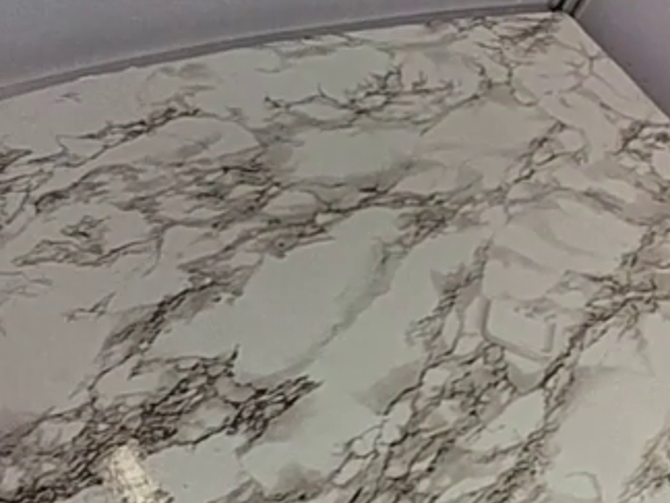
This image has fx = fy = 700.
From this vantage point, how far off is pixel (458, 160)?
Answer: Its depth is about 60.7 cm.
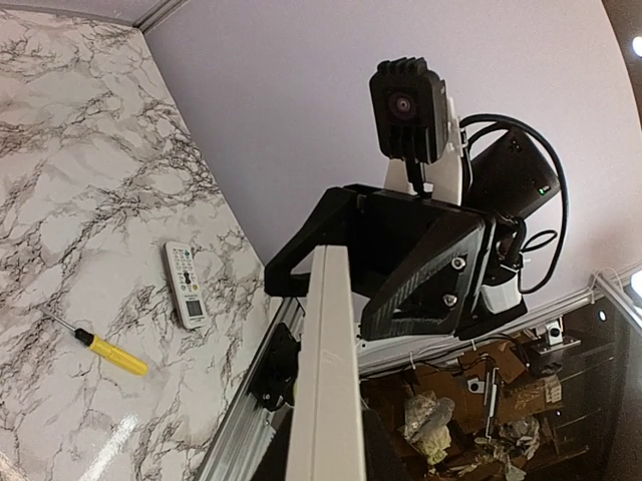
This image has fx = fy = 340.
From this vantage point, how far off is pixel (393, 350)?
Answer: Its depth is about 83.1 cm.
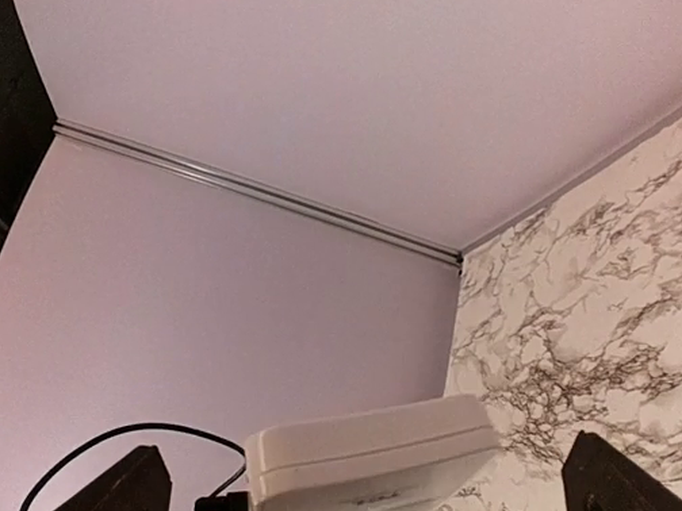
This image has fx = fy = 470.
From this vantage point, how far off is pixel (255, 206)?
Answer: Its depth is about 96.9 cm.
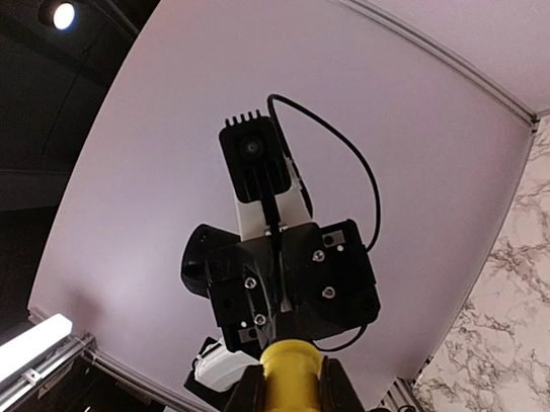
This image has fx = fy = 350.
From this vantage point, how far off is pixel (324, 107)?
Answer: Its depth is about 72.8 cm.
